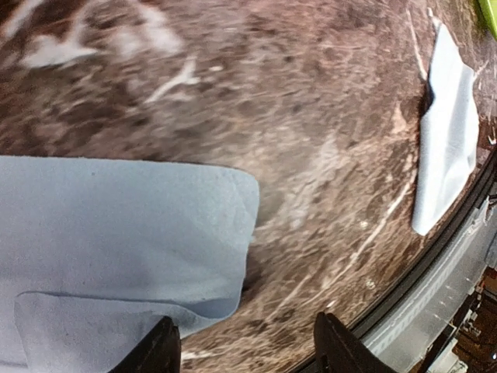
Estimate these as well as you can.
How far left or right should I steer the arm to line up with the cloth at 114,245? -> 4.1 centimeters to the left.
